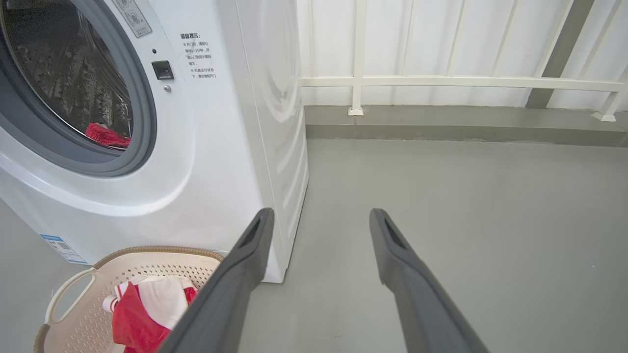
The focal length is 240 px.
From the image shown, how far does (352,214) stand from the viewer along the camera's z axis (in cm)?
76.5

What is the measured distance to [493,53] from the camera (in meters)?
1.04

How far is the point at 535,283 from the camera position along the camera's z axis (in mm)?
535

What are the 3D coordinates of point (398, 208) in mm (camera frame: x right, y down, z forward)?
(276, 35, 778)

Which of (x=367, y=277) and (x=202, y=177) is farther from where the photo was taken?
(x=367, y=277)

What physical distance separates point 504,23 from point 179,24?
4.313ft

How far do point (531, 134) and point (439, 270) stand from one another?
92.4 centimetres

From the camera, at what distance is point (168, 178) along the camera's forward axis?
0.41 metres

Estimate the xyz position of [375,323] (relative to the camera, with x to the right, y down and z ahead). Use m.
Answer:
(0.130, 0.263, 0.496)

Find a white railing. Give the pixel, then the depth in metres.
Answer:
(441, 83), 1.106 metres

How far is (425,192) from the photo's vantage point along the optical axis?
83.0 cm

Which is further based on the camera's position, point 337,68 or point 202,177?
point 337,68

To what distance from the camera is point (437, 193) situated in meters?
0.82

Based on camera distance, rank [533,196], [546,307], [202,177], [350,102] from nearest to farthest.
[202,177] → [546,307] → [533,196] → [350,102]

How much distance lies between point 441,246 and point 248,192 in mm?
537

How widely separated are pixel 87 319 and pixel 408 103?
4.902 ft

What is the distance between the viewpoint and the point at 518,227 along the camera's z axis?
0.67 m

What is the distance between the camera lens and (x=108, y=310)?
0.43 m
